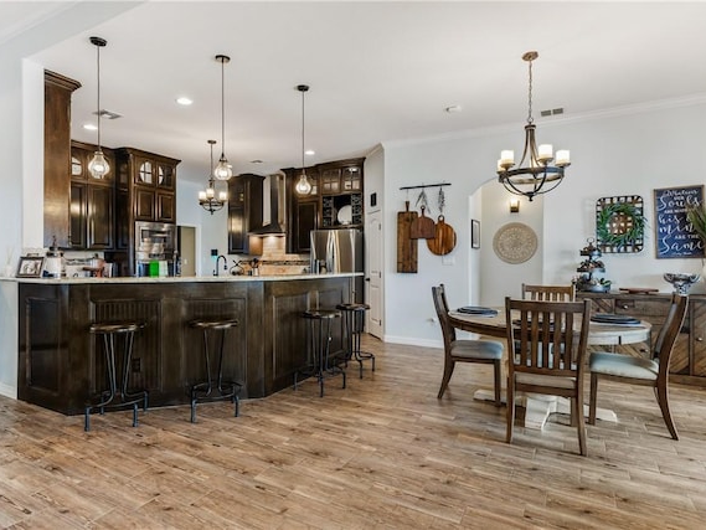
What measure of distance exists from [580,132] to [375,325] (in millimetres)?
3837

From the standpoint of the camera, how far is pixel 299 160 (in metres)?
7.11

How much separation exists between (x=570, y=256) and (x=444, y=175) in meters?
1.89

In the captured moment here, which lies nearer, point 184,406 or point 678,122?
point 184,406

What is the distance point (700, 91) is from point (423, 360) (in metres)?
4.03

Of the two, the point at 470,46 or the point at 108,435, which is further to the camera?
the point at 470,46

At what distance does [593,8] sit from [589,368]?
98.9 inches

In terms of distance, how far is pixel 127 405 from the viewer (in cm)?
311

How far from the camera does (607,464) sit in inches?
95.4

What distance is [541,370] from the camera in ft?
8.57

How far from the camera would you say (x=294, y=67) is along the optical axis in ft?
11.9

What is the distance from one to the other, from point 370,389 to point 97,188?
17.4ft

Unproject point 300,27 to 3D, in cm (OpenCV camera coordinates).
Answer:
(-39, -175, 301)

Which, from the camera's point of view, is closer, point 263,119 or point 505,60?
point 505,60

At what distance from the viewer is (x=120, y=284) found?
3.07 metres

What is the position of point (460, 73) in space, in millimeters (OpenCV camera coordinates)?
(996, -1769, 3803)

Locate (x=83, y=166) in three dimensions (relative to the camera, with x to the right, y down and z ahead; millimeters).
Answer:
(-4039, -1469, 6008)

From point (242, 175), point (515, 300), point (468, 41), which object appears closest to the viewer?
point (515, 300)

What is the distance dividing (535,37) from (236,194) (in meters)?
6.33

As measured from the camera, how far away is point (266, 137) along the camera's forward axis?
5.71m

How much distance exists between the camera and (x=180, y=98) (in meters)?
4.30

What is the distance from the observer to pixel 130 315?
10.3 feet

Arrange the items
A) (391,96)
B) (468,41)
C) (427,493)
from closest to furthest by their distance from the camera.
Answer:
1. (427,493)
2. (468,41)
3. (391,96)
